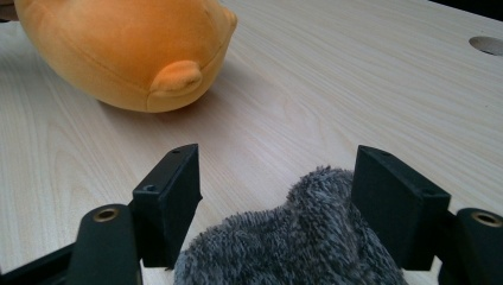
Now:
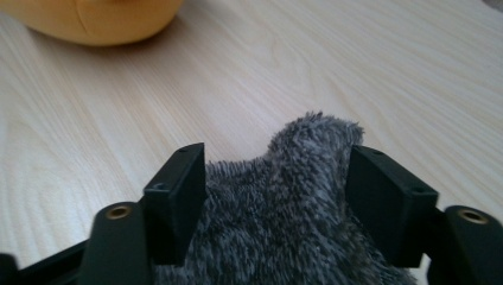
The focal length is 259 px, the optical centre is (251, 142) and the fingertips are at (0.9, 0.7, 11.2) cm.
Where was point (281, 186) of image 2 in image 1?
[300, 232]
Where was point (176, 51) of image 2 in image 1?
[203, 117]
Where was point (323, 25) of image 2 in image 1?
[327, 81]
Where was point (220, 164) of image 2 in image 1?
[246, 214]
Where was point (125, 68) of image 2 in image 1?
[160, 134]
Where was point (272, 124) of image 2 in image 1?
[289, 174]
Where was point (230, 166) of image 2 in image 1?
[255, 216]
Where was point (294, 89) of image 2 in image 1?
[306, 141]
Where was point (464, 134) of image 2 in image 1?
[470, 172]
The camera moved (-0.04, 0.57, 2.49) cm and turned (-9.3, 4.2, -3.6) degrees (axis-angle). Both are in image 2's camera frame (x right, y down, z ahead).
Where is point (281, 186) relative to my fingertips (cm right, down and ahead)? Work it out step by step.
Same point in image 1: (300, 232)
Lens distortion: small
With the camera's turn undone = (300, 232) rotated by (9.3, -4.2, 3.6) degrees = (275, 189)
Disparity in x = 275 - 281 = -6 px, too small to triangulate
Estimated depth ≈ 10.5 cm
Right of the camera = (x - centre x) * depth / focal length = (281 - 251) * 10.5 / 259 = 1.2 cm
Down from the camera = (y - centre y) * depth / focal length = (186 - 142) * 10.5 / 259 = 1.8 cm
From the fingertips = (right, down, depth) - fingertips = (1.2, 1.8, 10.5) - (0.9, 0.7, 11.2) = (0.3, 1.1, -0.7) cm
Between the fingers? yes
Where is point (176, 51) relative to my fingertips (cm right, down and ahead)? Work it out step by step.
Same point in image 1: (203, 117)
Lens distortion: small
With the camera's turn undone = (203, 117) rotated by (9.3, -4.2, 3.6) degrees = (184, 69)
Disparity in y = 69 - 51 = 18 px
Pixels from centre = 69 - 142 = -73 px
Depth = (focal length * move down - pixels from centre * move ahead) / disparity = (259 * 0.57 - (-73) * 2.49) / 18 = (147.63 - (-181.77)) / 18 = 329.4 / 18 = 18.3 cm
Right of the camera = (x - centre x) * depth / focal length = (176 - 251) * 18.3 / 259 = -5.3 cm
Down from the camera = (y - centre y) * depth / focal length = (51 - 142) * 18.3 / 259 = -6.4 cm
From the fingertips = (right, down, depth) - fingertips = (-5.3, -6.4, 18.3) - (0.9, 0.7, 11.2) = (-6.2, -7.1, 7.1) cm
Between the fingers? no
